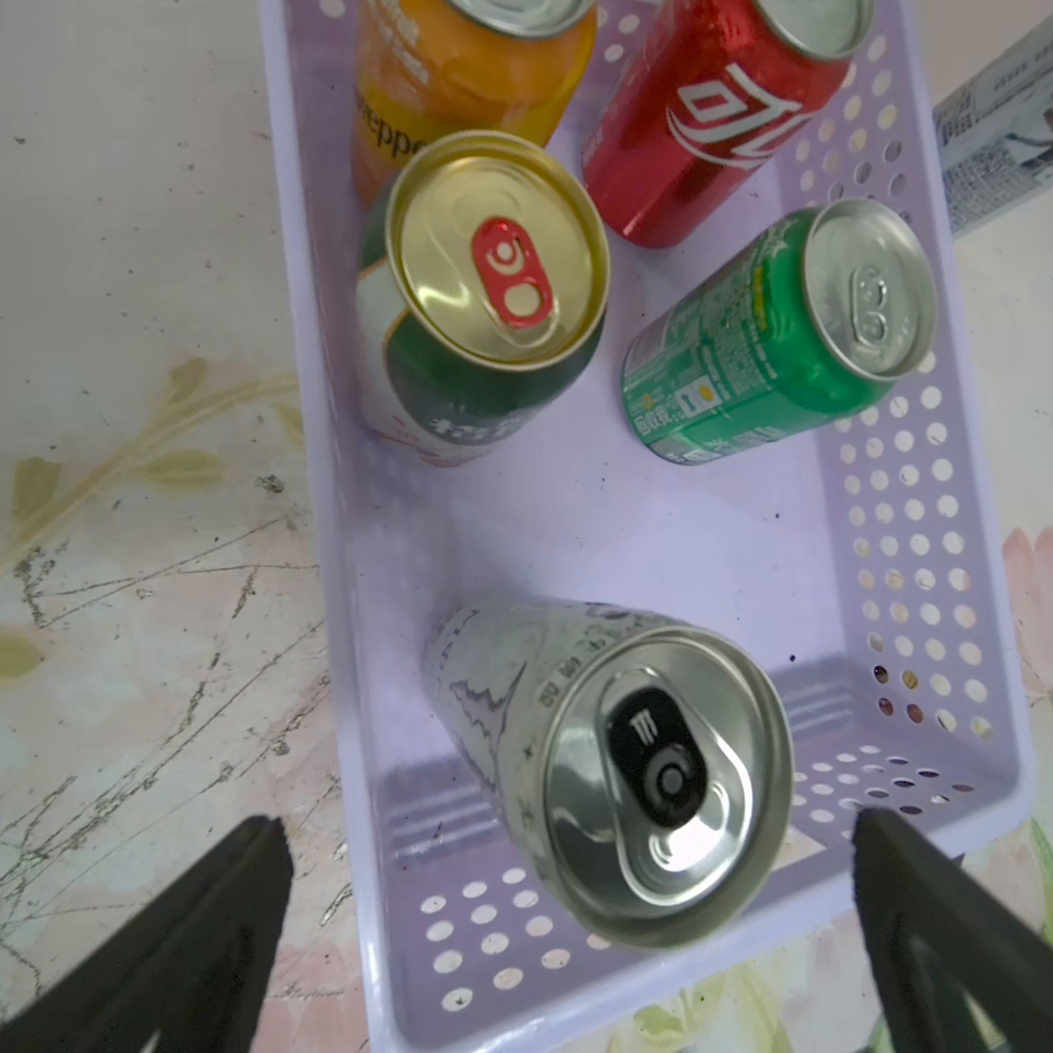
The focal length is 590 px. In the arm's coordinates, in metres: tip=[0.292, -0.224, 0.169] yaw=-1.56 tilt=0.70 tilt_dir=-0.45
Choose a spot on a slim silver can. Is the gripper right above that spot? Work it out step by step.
Slim silver can: at (648, 774)
Spot straight below the gripper: (554, 830)
Offset right in the image ≈ 0.018 m
Offset up in the image ≈ 0.007 m
Image right, in the arm's axes = (cos(yaw), sin(yaw)) = (cos(-1.56), sin(-1.56)) = (0.011, -1.000)
Image up, in the arm's axes = (-sin(yaw), cos(yaw)) = (1.000, 0.011)
Move = offset right * image right + offset up * image up = 0.018 * (0.011, -1.000) + 0.007 * (1.000, 0.011) = (0.007, -0.018) m
Goal = tip + move = (0.292, -0.224) + (0.007, -0.018) = (0.299, -0.242) m
Length of the move = sqrt(0.007^2 + (-0.018)^2) = 0.019 m
Lined up (within 0.02 m)? 0.019 < 0.02, so yes
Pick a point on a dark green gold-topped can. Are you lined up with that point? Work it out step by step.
Dark green gold-topped can: at (498, 247)
Spot straight below the gripper: (554, 830)
Offset right in the image ≈ -0.005 m
Offset up in the image ≈ 0.114 m
Image right, in the arm's axes = (cos(yaw), sin(yaw)) = (cos(-1.56), sin(-1.56)) = (0.011, -1.000)
Image up, in the arm's axes = (-sin(yaw), cos(yaw)) = (1.000, 0.011)
Move = offset right * image right + offset up * image up = -0.005 * (0.011, -1.000) + 0.114 * (1.000, 0.011) = (0.114, 0.006) m
Goal = tip + move = (0.292, -0.224) + (0.114, 0.006) = (0.406, -0.218) m
Length of the move = sqrt(0.114^2 + 0.006^2) = 0.114 m
Lined up (within 0.02 m)? 0.114 >= 0.02, so no
